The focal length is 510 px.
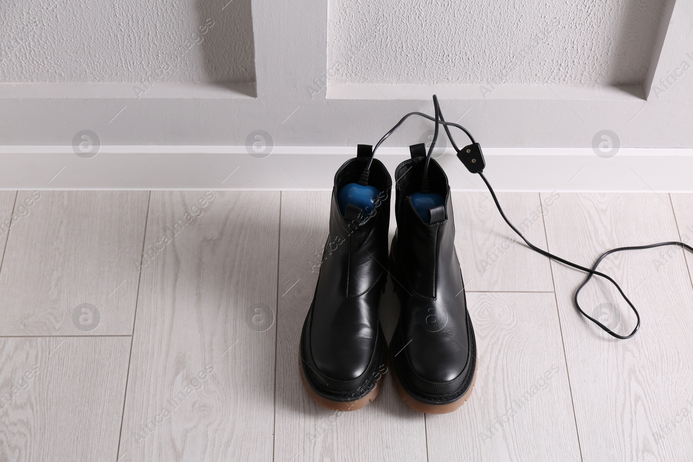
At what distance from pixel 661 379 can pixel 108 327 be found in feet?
3.13

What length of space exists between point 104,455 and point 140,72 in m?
0.64

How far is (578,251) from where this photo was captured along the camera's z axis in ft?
3.25

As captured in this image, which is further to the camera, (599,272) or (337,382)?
(599,272)

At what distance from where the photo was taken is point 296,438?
2.62ft

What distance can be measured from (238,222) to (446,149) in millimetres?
435

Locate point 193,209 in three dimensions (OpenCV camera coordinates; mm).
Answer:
(-310, -43, 1028)

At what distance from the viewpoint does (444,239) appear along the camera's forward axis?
0.75 m

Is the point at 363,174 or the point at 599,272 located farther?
the point at 599,272

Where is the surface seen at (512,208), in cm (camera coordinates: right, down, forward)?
(34, -5, 105)

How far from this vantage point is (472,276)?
960mm

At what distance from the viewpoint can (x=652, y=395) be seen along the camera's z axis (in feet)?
2.76

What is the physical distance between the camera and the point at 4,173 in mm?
1013

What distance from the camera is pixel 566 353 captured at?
0.88 metres

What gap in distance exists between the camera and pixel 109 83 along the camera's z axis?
910mm

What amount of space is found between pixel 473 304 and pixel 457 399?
0.20 metres

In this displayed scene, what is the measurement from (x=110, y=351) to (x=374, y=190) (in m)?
0.53

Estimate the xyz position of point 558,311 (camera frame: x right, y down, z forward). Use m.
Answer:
(0.39, 0.15, 0.92)

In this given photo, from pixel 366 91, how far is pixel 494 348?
1.66 feet

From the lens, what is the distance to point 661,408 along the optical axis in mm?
830

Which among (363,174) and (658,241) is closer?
(363,174)
